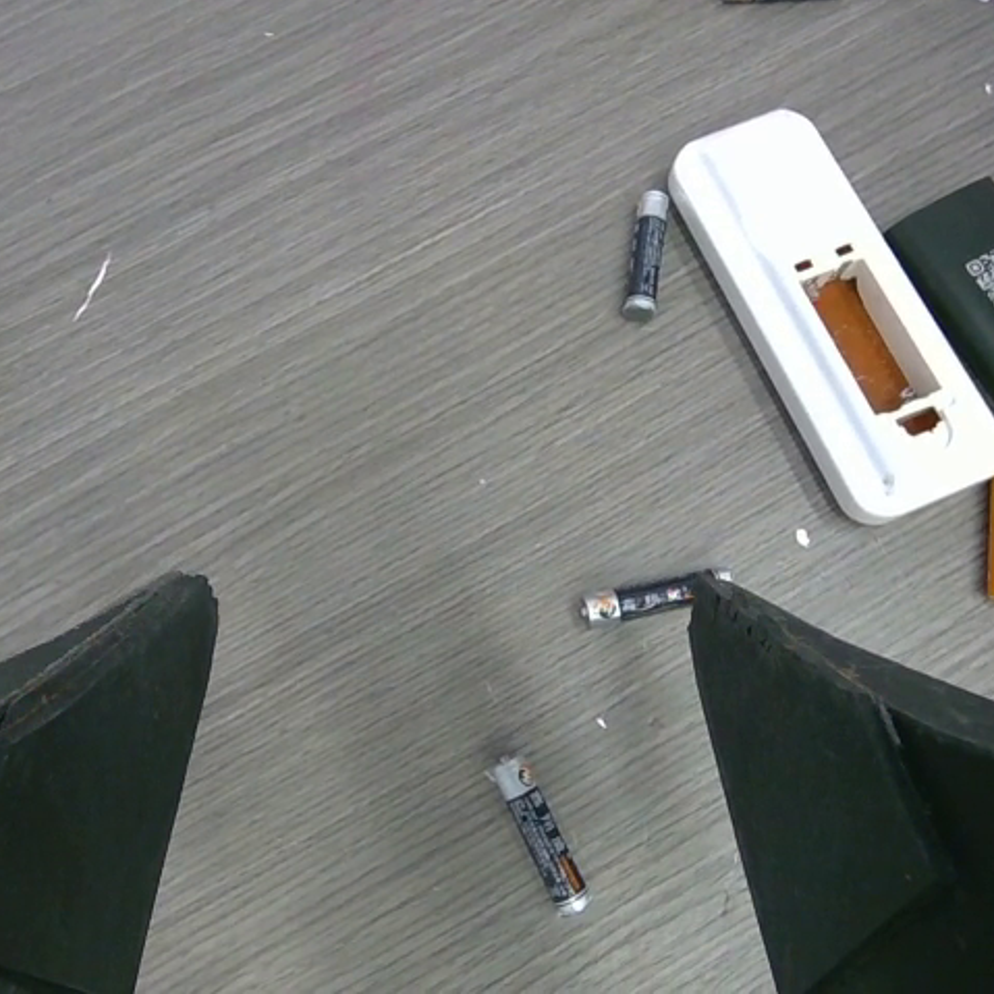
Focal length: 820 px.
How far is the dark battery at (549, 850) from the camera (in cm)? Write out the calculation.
True size ≈ 4.2 cm
Edge pixels: (503, 758), (580, 910)
Apparent size = √((580 − 503)² + (910 − 758)²) = 170 px
Depth = focal length × true size / apparent size = 820 × 4.2 / 170 = 20.3 cm
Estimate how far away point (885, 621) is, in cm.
23.1
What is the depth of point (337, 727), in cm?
23.0
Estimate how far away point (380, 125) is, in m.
0.280
